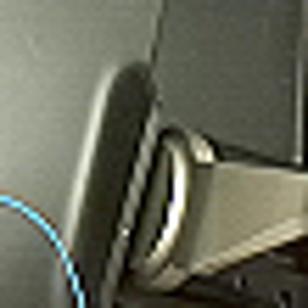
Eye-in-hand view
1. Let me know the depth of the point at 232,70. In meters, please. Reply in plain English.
The point at 232,70 lies at roughly 0.544 m from the camera.
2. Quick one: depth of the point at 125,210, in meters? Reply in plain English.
The camera is separated from the point at 125,210 by 0.394 m.
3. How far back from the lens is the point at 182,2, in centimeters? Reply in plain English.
The point at 182,2 has a depth from the camera of 52.3 cm.
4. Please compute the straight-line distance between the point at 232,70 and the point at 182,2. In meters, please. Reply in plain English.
The real-world distance between the point at 232,70 and the point at 182,2 is approximately 0.089 m.
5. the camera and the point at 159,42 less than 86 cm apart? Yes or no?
yes
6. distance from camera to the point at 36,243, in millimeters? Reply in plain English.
The point at 36,243 has a depth from the camera of 380 mm.
